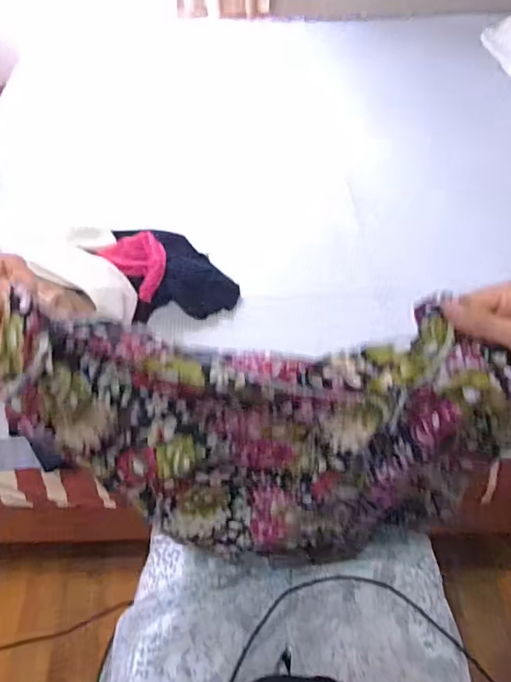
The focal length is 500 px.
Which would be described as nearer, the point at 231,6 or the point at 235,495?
the point at 235,495

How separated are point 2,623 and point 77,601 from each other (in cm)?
16.0

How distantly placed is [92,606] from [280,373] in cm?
95.5

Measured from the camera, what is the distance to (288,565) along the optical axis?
768 mm

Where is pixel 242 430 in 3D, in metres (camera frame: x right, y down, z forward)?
(-0.013, 0.087, 0.475)

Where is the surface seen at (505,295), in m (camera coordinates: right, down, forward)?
(0.181, -0.031, 0.377)

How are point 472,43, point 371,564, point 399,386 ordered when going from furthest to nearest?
point 472,43 > point 371,564 > point 399,386

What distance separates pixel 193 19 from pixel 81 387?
2.14 m

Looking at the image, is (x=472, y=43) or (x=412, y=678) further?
(x=472, y=43)

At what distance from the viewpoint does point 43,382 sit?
369 millimetres

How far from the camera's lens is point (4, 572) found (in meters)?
1.09

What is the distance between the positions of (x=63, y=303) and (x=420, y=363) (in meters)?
0.61

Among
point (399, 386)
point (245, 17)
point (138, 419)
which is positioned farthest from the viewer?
point (245, 17)

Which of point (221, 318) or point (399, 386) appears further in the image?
point (221, 318)

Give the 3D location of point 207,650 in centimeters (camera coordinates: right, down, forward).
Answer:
(-5.9, 37.8, 58.8)

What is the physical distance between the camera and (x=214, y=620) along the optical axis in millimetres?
619

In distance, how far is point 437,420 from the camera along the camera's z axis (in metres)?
0.42

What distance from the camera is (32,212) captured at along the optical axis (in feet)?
3.71

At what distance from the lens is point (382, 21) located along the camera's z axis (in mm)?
1757

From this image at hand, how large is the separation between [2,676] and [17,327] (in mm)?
993

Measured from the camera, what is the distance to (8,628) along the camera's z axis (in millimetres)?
1025

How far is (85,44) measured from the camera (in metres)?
2.17

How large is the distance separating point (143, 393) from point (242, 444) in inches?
4.72
